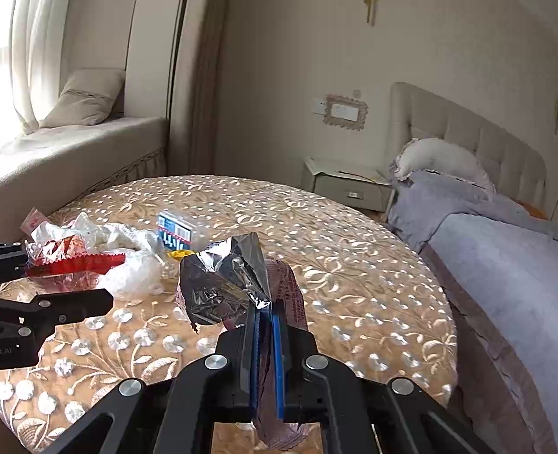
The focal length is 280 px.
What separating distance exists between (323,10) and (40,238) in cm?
178.1

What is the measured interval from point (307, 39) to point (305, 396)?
1763 millimetres

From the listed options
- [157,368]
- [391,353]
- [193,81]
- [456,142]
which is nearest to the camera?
[157,368]

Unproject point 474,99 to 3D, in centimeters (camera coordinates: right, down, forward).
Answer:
(146.4, -97.0, 149.8)

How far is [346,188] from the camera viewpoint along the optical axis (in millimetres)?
1423

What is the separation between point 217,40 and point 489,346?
68.71 inches

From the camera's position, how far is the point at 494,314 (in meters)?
0.64

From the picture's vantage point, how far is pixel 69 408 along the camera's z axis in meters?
0.14

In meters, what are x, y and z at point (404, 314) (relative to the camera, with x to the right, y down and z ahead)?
(0.176, 0.118, 0.340)

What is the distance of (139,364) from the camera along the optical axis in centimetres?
21.5

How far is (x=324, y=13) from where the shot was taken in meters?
1.28

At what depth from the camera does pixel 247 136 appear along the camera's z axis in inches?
63.64

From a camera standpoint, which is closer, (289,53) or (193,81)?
(193,81)

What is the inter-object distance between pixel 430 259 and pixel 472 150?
113.9 centimetres

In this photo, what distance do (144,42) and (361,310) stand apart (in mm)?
1401

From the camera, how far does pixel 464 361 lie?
73.0cm

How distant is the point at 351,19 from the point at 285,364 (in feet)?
6.13

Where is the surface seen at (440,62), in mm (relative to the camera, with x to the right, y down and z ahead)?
(1127, -1152, 1398)

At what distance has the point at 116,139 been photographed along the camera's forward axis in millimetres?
722

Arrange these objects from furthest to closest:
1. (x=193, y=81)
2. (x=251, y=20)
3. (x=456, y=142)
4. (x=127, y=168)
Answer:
(x=456, y=142) → (x=251, y=20) → (x=193, y=81) → (x=127, y=168)

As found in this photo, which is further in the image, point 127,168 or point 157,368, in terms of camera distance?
point 127,168

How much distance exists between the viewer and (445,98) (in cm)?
149.9

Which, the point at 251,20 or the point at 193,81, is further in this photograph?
the point at 251,20
